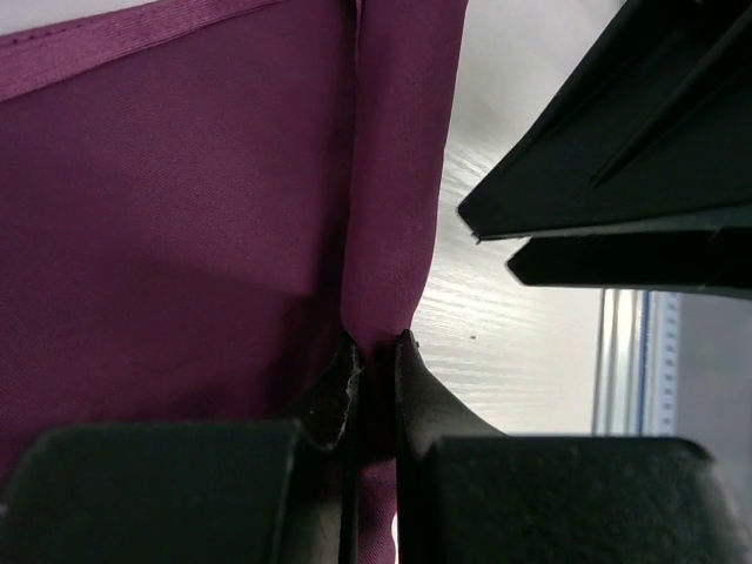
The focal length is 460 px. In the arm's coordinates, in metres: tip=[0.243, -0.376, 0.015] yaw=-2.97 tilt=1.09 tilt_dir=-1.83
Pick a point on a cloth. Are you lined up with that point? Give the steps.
Cloth: at (220, 165)
Going straight down, the gripper lands at: (356, 339)
Error right in the image ~ -0.049 m
Error up in the image ~ 0.051 m
Image right, in the arm's axes = (cos(yaw), sin(yaw)) = (cos(-2.97), sin(-2.97)) = (-0.985, -0.171)
Image up, in the arm's axes = (-sin(yaw), cos(yaw)) = (0.171, -0.985)
Move = error right * image right + error up * image up = -0.049 * (-0.985, -0.171) + 0.051 * (0.171, -0.985) = (0.057, -0.042) m
Goal = tip + move = (0.243, -0.376) + (0.057, -0.042) = (0.300, -0.418) m
Distance to move = sqrt(0.057**2 + (-0.042)**2) = 0.071 m
Lined up (within 0.02 m)? 0.071 >= 0.02, so no
